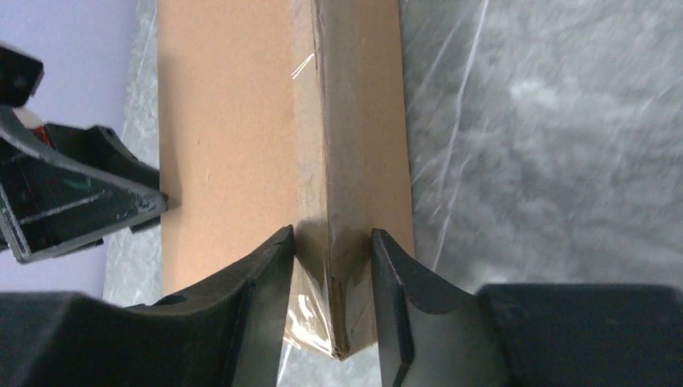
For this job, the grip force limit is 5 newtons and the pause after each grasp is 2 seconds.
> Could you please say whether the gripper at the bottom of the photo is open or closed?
It is partly open, with its two fingertips apart on either side of the taped cardboard.
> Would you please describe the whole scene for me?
A brown cardboard box with clear, shiny tape along it is seen close up against a mottled grey surface. Two dark gripper fingers reach in from the bottom edge, and another dark mechanical part is at the left. A pale lavender area is visible in the upper left.
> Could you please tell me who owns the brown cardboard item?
Sorry, the photo can't show that.
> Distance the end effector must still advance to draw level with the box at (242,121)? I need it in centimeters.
6.8 cm.
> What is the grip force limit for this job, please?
The grip force limit is 5 newtons.
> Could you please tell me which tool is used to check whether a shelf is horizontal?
A spirit level.
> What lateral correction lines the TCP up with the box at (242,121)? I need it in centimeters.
5.2 cm left.
